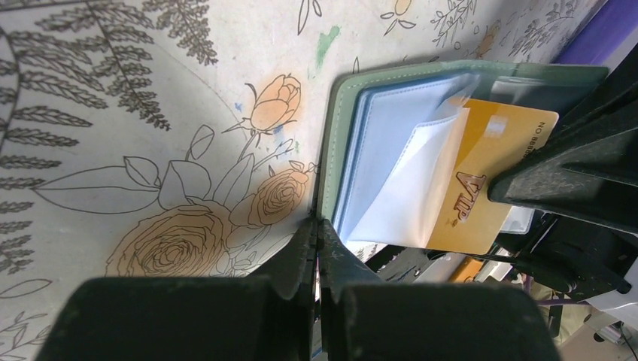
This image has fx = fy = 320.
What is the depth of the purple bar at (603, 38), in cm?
28.4
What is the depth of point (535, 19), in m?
0.20
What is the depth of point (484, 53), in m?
0.18
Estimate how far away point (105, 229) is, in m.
0.08
